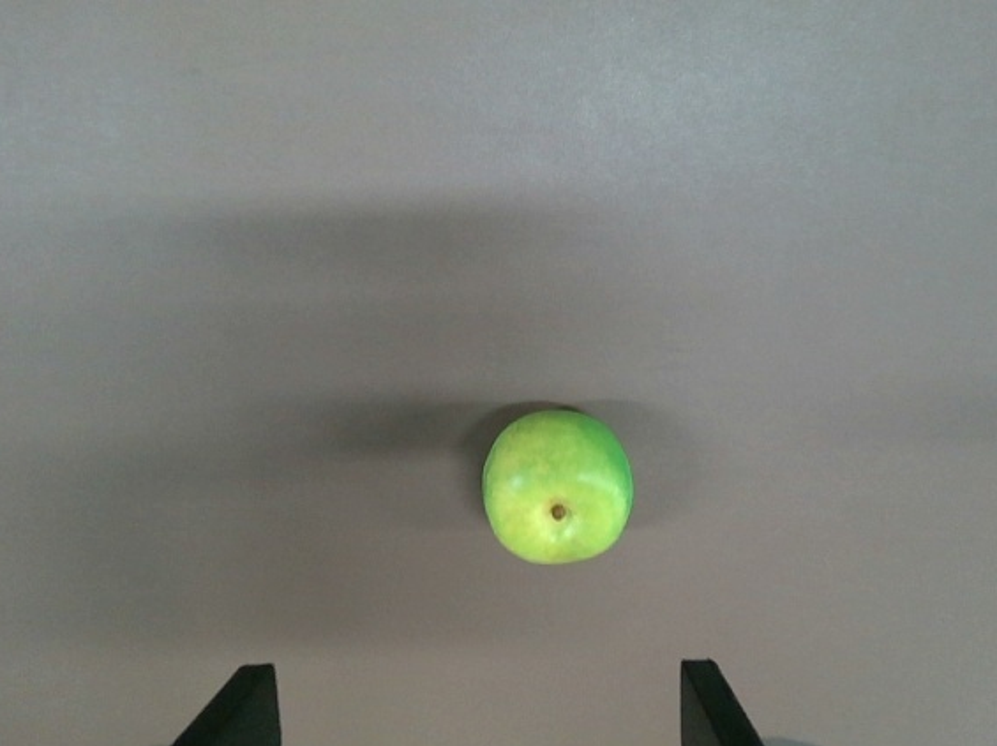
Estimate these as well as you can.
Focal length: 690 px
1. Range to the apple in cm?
35 cm
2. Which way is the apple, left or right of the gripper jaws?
right
